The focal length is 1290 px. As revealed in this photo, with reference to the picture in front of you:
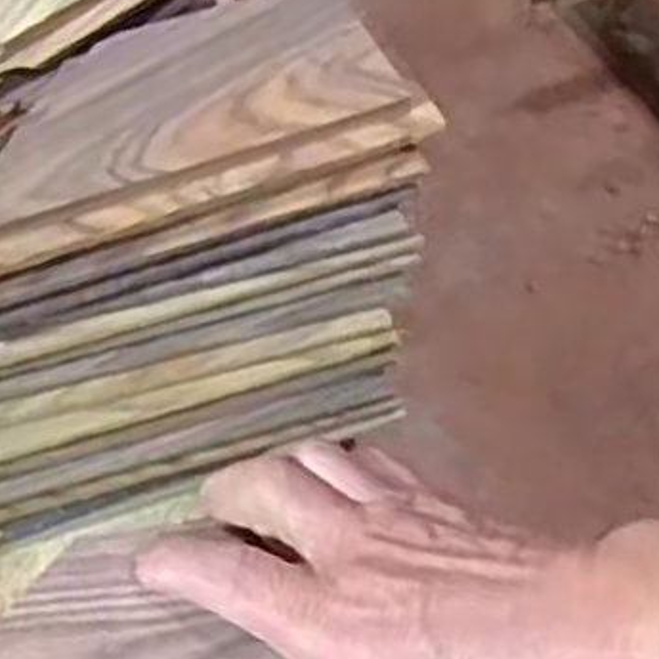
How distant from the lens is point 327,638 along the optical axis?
0.390 m

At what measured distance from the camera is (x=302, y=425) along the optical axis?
58.3 centimetres

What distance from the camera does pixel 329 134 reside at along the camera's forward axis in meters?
0.479

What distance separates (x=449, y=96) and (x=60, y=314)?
4.330ft

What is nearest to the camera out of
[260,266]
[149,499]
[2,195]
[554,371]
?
[2,195]

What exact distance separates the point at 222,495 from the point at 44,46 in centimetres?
19.7

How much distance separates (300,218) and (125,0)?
12.2 centimetres

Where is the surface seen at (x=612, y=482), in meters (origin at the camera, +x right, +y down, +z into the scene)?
(0.290, 0.156, 1.360)

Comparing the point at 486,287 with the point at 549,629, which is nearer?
the point at 549,629

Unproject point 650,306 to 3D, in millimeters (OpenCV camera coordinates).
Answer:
(386, -29, 1582)

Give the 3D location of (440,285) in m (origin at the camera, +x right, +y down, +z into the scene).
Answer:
(0.136, -0.055, 1.596)

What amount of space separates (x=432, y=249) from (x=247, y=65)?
1.132 meters

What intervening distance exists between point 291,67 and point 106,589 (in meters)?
0.208

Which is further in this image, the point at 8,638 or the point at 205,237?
the point at 205,237

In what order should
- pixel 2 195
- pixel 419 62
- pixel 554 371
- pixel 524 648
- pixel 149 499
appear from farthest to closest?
pixel 419 62 > pixel 554 371 > pixel 149 499 > pixel 2 195 > pixel 524 648

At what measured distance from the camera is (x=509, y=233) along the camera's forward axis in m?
1.646

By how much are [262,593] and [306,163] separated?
6.43 inches

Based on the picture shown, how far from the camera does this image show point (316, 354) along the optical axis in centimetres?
55.6

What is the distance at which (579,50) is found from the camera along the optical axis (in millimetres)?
1866

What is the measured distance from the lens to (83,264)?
460 millimetres

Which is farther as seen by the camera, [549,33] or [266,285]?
[549,33]

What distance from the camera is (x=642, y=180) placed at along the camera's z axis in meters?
1.725

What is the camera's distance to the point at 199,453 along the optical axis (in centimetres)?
57.0
